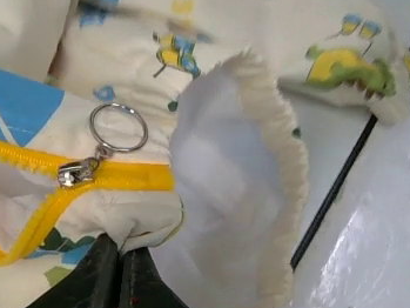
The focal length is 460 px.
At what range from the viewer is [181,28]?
29.4 cm

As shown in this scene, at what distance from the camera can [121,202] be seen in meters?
0.13

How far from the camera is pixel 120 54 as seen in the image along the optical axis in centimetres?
23.2

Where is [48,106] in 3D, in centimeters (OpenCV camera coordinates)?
(-5.1, -1.6, 14.8)

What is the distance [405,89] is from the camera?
0.35 metres

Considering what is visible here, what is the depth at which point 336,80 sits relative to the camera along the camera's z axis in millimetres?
322

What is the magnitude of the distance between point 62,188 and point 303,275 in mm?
225

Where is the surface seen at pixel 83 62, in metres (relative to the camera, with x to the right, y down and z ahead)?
(-0.063, -0.047, 0.237)

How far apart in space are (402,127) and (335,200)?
0.08m

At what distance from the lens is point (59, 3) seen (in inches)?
8.79

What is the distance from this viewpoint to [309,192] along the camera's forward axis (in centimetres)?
34.2

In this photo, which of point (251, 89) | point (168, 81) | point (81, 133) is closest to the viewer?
point (81, 133)

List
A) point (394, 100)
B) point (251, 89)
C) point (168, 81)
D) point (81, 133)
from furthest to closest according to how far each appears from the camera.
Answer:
point (394, 100), point (251, 89), point (168, 81), point (81, 133)

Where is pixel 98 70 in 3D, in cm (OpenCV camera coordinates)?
(-5.4, -4.2, 23.1)

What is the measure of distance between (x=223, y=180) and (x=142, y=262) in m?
0.21

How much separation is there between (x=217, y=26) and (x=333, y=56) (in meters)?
0.08

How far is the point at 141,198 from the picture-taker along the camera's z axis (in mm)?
137

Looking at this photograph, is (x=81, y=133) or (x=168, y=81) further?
(x=168, y=81)

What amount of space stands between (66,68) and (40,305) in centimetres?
17.8

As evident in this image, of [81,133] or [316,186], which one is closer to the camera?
[81,133]

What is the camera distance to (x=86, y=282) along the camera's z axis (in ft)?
0.32

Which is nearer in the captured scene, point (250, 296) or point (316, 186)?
point (250, 296)

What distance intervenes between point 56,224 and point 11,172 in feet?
0.10
